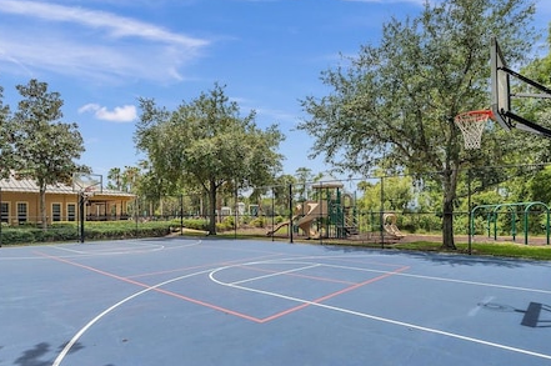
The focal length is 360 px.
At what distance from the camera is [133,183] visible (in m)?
53.6

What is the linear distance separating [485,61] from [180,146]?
1603cm

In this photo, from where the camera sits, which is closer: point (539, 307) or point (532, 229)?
point (539, 307)

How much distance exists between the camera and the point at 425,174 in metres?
15.6

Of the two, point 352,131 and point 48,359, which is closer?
point 48,359

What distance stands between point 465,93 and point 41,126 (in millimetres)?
22777

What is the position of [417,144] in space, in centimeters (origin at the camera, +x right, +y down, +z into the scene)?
(598, -157, 1575)

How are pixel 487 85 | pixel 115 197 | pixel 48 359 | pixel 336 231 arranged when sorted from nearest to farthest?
pixel 48 359
pixel 487 85
pixel 336 231
pixel 115 197

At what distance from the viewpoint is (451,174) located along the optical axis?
1537 centimetres

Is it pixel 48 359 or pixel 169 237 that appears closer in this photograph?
pixel 48 359

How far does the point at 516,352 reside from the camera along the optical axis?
14.2ft

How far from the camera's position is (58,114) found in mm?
23533

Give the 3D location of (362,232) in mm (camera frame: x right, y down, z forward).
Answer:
(5712, 3348, 23893)

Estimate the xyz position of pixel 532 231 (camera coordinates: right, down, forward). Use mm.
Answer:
(16914, 3294, 24394)

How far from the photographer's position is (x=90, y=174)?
23.6 metres

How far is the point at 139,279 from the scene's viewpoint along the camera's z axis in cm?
908

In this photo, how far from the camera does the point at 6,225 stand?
2195 cm

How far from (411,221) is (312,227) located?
28.3 feet

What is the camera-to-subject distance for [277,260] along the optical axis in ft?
41.4

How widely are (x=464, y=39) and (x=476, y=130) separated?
3915 mm

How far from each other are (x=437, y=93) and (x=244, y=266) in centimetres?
977

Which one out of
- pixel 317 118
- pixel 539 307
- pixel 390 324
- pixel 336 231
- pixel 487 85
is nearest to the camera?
pixel 390 324

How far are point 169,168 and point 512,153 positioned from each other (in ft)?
59.6
